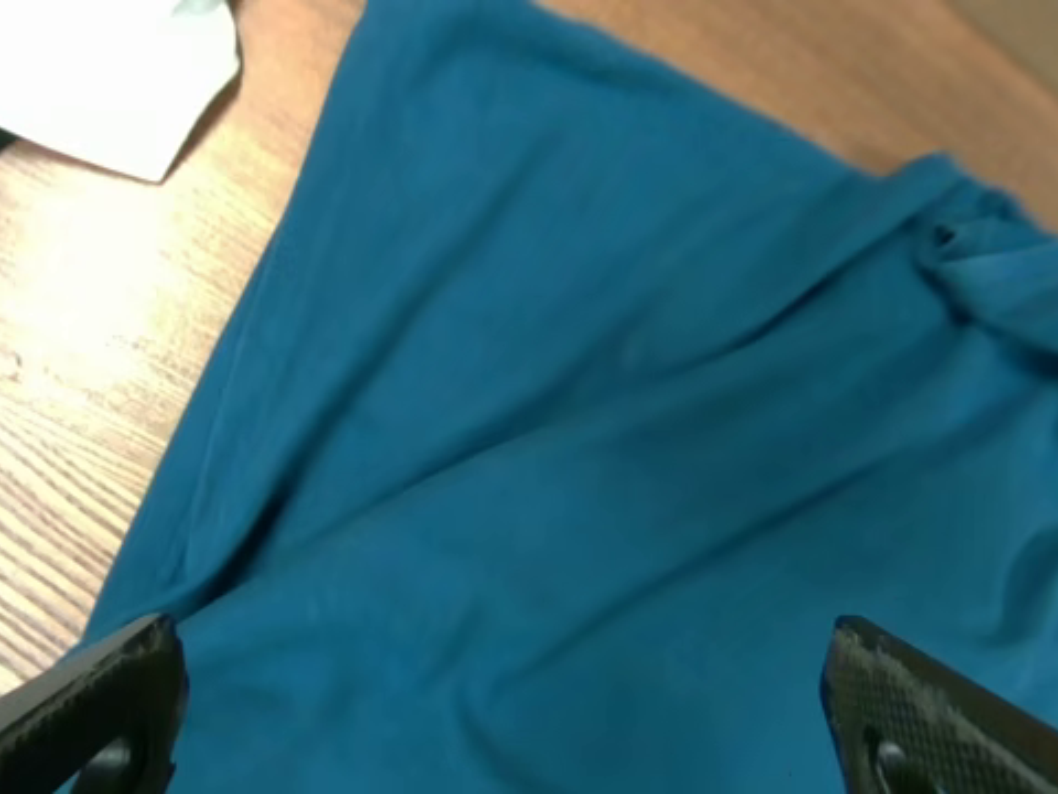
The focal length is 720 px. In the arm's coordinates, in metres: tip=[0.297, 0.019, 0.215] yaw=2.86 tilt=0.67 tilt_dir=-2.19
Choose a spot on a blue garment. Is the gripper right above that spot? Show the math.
Blue garment: pixel (664, 393)
Spot straight below the gripper: (377, 564)
Error right in the image ≈ 0.135 m
Error up in the image ≈ 0.079 m
Image right, in the arm's axes = (cos(yaw), sin(yaw)) = (cos(2.86), sin(2.86)) = (-0.961, 0.278)
Image up, in the arm's axes = (-sin(yaw), cos(yaw)) = (-0.278, -0.961)
Move = error right * image right + error up * image up = 0.135 * (-0.961, 0.278) + 0.079 * (-0.278, -0.961) = (-0.152, -0.038) m
New position = tip + move = (0.297, 0.019) + (-0.152, -0.038) = (0.145, -0.019) m
Distance to move = sqrt((-0.152)^2 + (-0.038)^2) = 0.157 m
Lined up (within 0.02 m)? 0.157 >= 0.02, so no
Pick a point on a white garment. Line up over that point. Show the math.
White garment: pixel (95, 76)
Spot straight below the gripper: (377, 564)
Error right in the image ≈ -0.125 m
Error up in the image ≈ 0.201 m
Image right, in the arm's axes = (cos(yaw), sin(yaw)) = (cos(2.86), sin(2.86)) = (-0.961, 0.278)
Image up, in the arm's axes = (-sin(yaw), cos(yaw)) = (-0.278, -0.961)
Move = error right * image right + error up * image up = -0.125 * (-0.961, 0.278) + 0.201 * (-0.278, -0.961) = (0.064, -0.228) m
New position = tip + move = (0.297, 0.019) + (0.064, -0.228) = (0.361, -0.209) m
Distance to move = sqrt(0.064^2 + (-0.228)^2) = 0.237 m
Lined up to begin with (within 0.02 m)? 0.237 >= 0.02, so no
